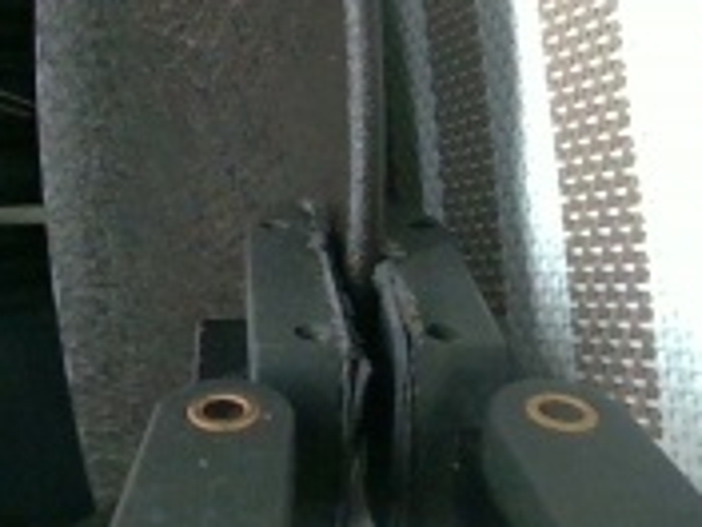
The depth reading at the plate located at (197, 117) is 18 centimeters.
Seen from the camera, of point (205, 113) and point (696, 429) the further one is point (205, 113).
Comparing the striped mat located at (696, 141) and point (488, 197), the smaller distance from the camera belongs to the striped mat located at (696, 141).
